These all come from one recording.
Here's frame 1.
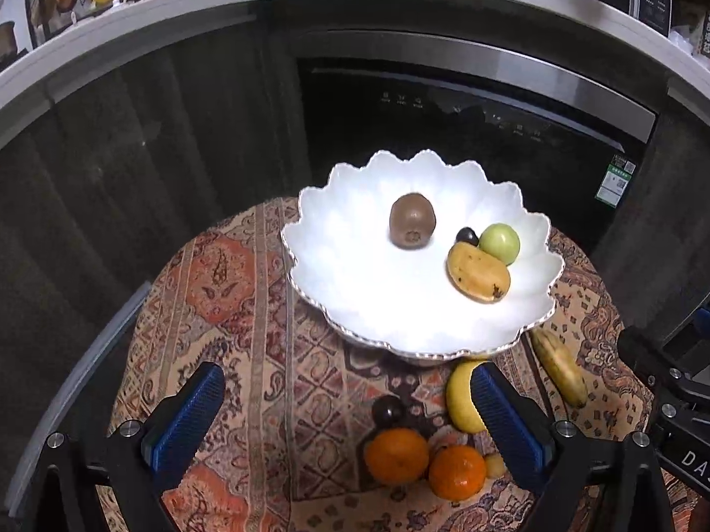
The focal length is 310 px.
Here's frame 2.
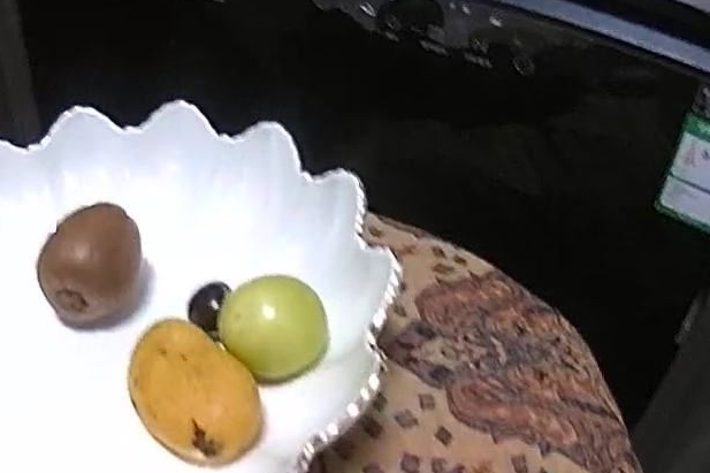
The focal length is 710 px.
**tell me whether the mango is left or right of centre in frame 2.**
left

